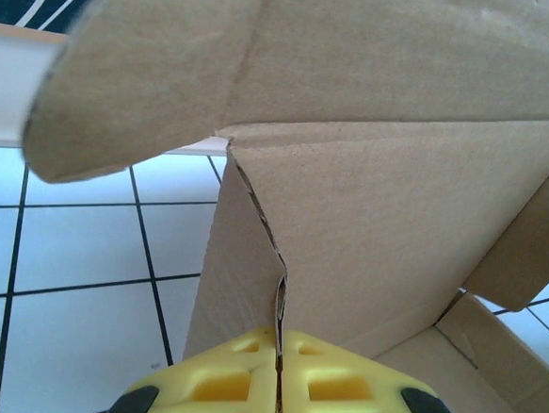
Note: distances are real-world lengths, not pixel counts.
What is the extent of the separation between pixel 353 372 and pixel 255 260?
4.2 centimetres

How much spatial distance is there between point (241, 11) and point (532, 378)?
1.196ft

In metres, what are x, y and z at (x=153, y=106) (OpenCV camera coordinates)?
(-0.023, -0.019, 0.069)

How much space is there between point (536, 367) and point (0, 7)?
569 millimetres

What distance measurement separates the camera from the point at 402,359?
318mm

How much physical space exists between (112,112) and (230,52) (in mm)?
26

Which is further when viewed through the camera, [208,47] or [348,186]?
[348,186]

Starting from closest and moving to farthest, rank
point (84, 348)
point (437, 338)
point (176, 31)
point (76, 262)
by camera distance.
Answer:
1. point (176, 31)
2. point (84, 348)
3. point (76, 262)
4. point (437, 338)

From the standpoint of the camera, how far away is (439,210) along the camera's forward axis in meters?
0.188

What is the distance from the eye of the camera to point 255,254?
0.103 meters

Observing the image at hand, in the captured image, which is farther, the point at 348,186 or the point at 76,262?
the point at 76,262

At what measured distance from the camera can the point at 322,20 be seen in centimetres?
8.2

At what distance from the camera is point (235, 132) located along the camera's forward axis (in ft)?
0.303

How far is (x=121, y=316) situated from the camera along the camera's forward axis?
27.4 centimetres

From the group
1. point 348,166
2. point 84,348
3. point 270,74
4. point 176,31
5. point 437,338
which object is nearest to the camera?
point 176,31

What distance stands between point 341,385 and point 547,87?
0.552 ft

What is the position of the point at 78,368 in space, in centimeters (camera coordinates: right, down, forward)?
(-12.7, 10.4, 23.7)

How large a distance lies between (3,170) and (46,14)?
6.25 inches

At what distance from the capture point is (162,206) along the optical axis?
0.385 meters

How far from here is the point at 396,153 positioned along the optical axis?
5.32 inches

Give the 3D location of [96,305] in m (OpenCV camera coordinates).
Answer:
(-0.133, 0.074, 0.275)

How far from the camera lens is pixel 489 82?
0.456 ft

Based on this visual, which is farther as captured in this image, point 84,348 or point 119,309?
point 119,309
